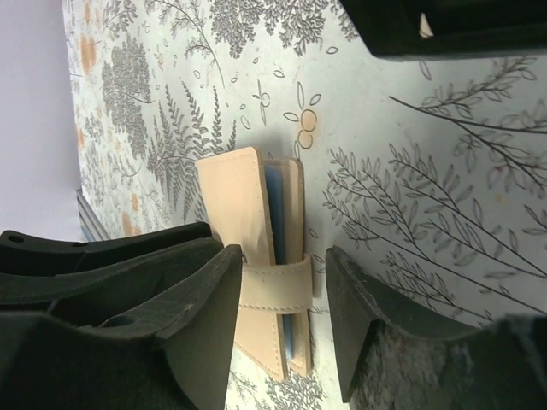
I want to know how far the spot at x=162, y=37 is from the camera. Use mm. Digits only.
257
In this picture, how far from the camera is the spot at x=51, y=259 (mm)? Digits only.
212
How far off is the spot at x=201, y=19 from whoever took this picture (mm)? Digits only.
211
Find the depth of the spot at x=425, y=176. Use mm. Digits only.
113
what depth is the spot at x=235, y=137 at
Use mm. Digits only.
200
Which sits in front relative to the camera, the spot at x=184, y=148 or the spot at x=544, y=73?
spot at x=544, y=73
